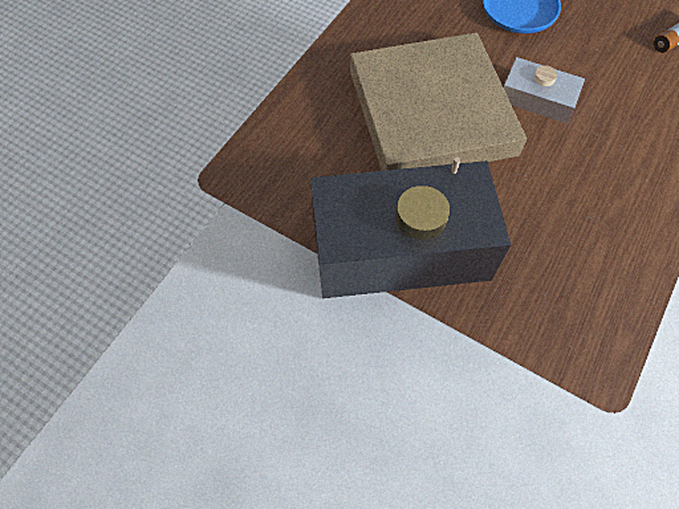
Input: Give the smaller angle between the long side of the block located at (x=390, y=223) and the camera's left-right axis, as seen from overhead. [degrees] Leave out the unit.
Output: 7
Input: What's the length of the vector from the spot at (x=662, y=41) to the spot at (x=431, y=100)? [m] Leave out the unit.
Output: 0.286
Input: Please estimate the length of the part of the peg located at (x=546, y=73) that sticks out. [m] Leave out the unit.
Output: 0.007
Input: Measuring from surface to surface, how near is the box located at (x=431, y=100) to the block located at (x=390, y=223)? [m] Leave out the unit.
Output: 0.034
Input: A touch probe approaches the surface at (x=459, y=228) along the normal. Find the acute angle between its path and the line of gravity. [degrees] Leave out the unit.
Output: 0
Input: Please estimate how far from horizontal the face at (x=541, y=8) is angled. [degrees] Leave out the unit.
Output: 1
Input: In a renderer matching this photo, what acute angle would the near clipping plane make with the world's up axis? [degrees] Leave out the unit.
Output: 63
